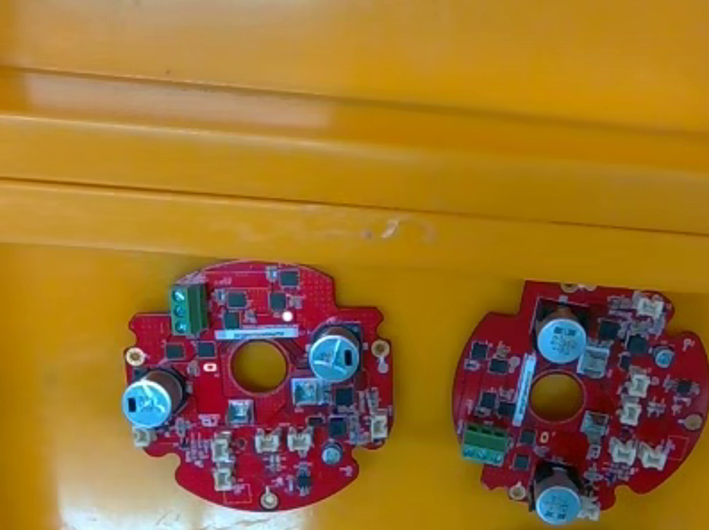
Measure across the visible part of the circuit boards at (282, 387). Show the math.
True size: about 8.7 cm
Endpoints: (127, 387), (390, 387)
Size in pixels = 390 - 127 = 263 px
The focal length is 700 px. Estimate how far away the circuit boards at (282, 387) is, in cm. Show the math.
Depth = focal length * true size / size in pixels = 700 * 8.7 / 263 = 23.2 cm
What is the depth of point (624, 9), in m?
0.212
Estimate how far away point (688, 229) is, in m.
0.173
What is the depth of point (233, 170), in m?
0.162
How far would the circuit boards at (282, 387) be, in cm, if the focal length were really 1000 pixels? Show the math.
Depth = focal length * true size / size in pixels = 1000 * 8.7 / 263 = 33.1 cm
